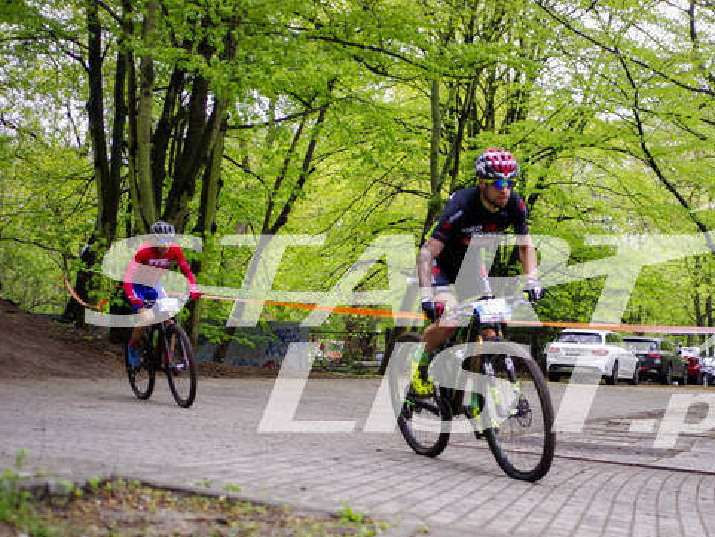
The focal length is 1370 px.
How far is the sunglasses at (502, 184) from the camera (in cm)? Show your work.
Opposite edges: (485, 183), (515, 180)
Actual size ≈ 16.5 cm
Size in pixels = √((515 − 485)² + (183 − 180)²) = 30 px
Depth = focal length × actual size ÷ size in pixels = 1370 × 16.5 ÷ 30 = 753.5 cm
